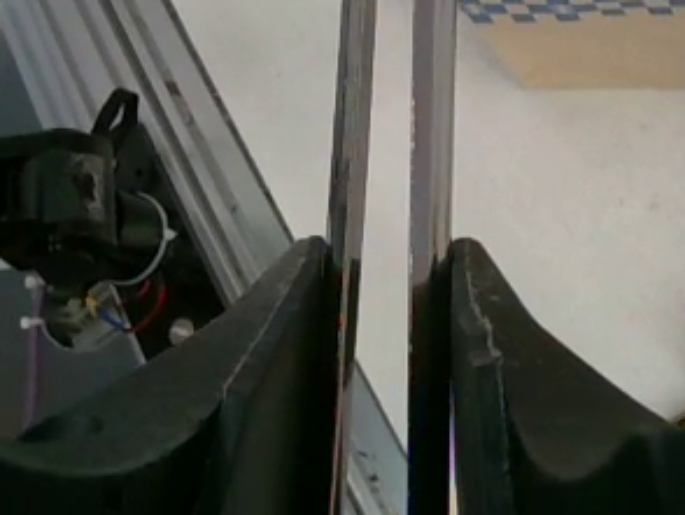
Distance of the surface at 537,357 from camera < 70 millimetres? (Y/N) N
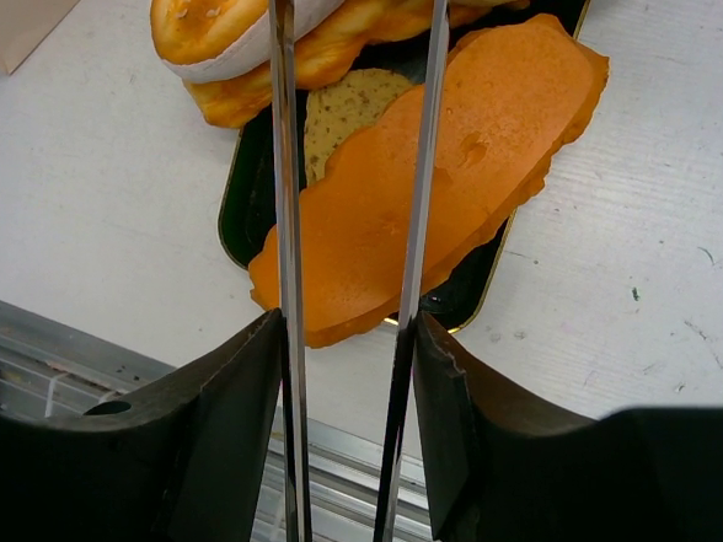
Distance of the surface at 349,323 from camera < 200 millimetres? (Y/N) N
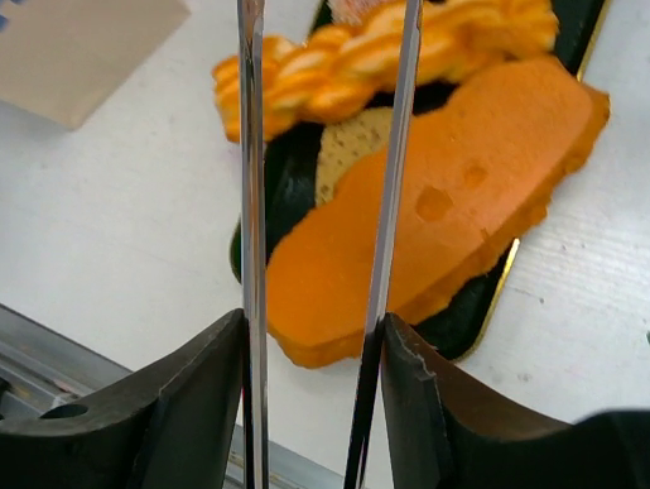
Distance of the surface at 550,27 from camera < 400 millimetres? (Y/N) Y
